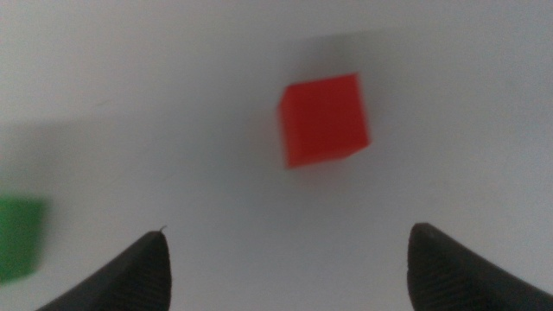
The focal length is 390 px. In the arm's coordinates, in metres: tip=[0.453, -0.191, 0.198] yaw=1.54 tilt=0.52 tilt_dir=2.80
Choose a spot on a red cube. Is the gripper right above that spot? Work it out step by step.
Red cube: pixel (325, 129)
Where the gripper would land: (242, 227)
Gap right in the picture ≈ 0.051 m
Gap up in the picture ≈ 0.066 m
Picture right, in the arm's axes = (cos(yaw), sin(yaw)) = (cos(1.54), sin(1.54)) = (0.031, 1.000)
Picture up, in the arm's axes = (-sin(yaw), cos(yaw)) = (-1.000, 0.031)
Move = gap right × picture right + gap up × picture up = 0.051 × (0.031, 1.000) + 0.066 × (-1.000, 0.031) = (-0.064, 0.053) m
Target = tip + move = (0.453, -0.191) + (-0.064, 0.053) = (0.389, -0.138) m
Distance to move = √((-0.064)² + 0.053²) = 0.083 m
Lined up (within 0.02 m)? 0.083 ≥ 0.02, so no
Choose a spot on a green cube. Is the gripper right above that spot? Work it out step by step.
Green cube: pixel (22, 208)
Where the gripper would land: (242, 227)
Gap right in the picture ≈ -0.156 m
Gap up in the picture ≈ 0.020 m
Picture right, in the arm's axes = (cos(yaw), sin(yaw)) = (cos(1.54), sin(1.54)) = (0.031, 1.000)
Picture up, in the arm's axes = (-sin(yaw), cos(yaw)) = (-1.000, 0.031)
Move = gap right × picture right + gap up × picture up = -0.156 × (0.031, 1.000) + 0.020 × (-1.000, 0.031) = (-0.025, -0.155) m
Target = tip + move = (0.453, -0.191) + (-0.025, -0.155) = (0.428, -0.346) m
Distance to move = √((-0.025)² + (-0.155)²) = 0.157 m
Lined up (within 0.02 m)? 0.157 ≥ 0.02, so no
